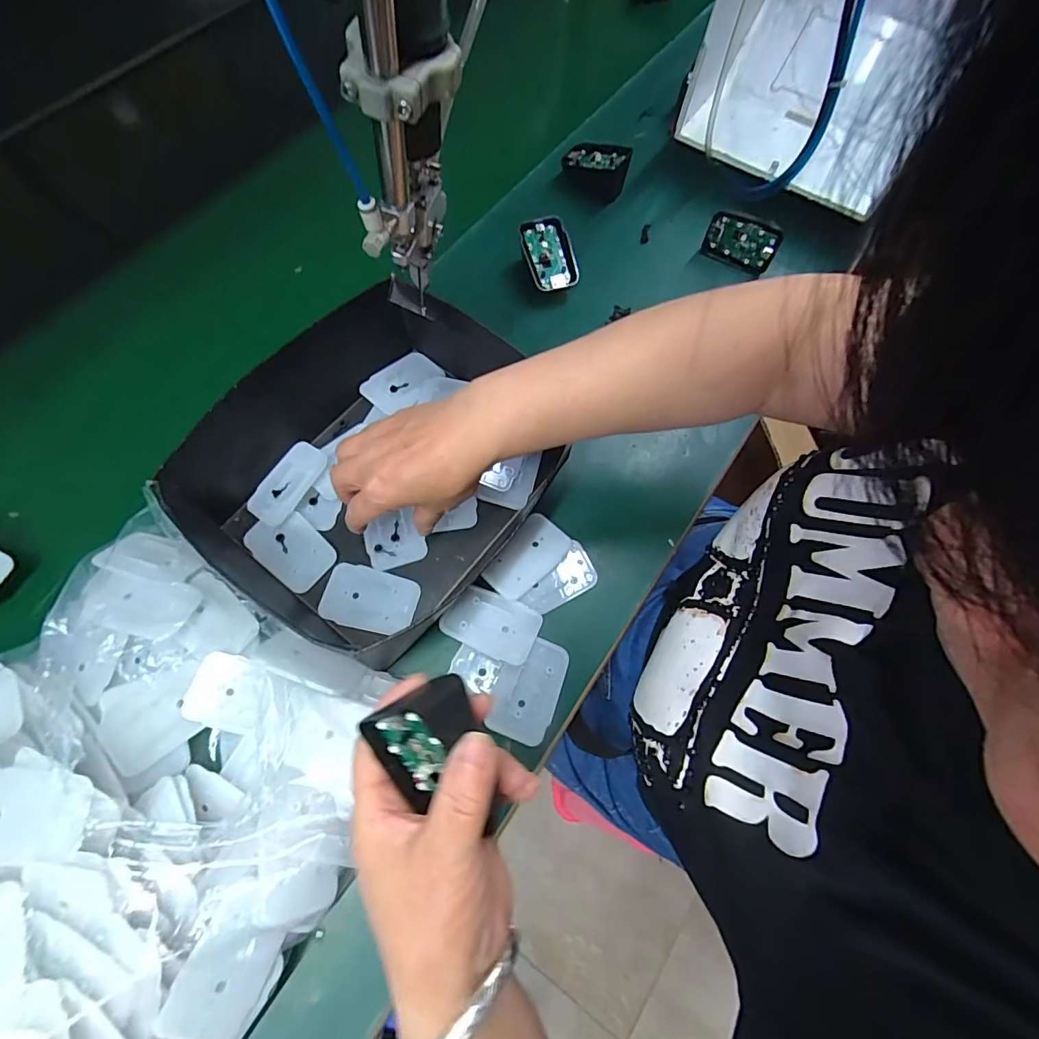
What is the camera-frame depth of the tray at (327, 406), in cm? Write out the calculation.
Edges: (499, 337), (250, 600)
Physical span parallel to the image plane ~ 27.6 cm
Span in the image = sqrt((499 - 250)**2 + (600 - 337)**2) = 362 px
Focal length ~ 490 px
Depth = focal length * physical span / span in the image = 490 * 27.6 / 362 = 37.4 cm
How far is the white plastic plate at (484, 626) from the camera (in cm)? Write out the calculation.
Edges: (448, 609), (531, 648)
Physical span parallel to the image plane ~ 6.9 cm
Span in the image = sqrt((531 - 448)**2 + (648 - 609)**2) = 92 px
Depth = focal length * physical span / span in the image = 490 * 6.9 / 92 = 36.8 cm
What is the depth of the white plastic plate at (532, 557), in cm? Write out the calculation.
Edges: (555, 524), (498, 594)
Physical span parallel to the image plane ~ 7.0 cm
Span in the image = sqrt((555 - 498)**2 + (594 - 524)**2) = 90 px
Depth = focal length * physical span / span in the image = 490 * 7.0 / 90 = 38.1 cm
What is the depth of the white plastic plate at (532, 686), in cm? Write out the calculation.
Edges: (552, 643), (509, 739)
Physical span parallel to the image plane ~ 7.5 cm
Span in the image = sqrt((552 - 509)**2 + (739 - 643)**2) = 105 px
Depth = focal length * physical span / span in the image = 490 * 7.5 / 105 = 35.0 cm
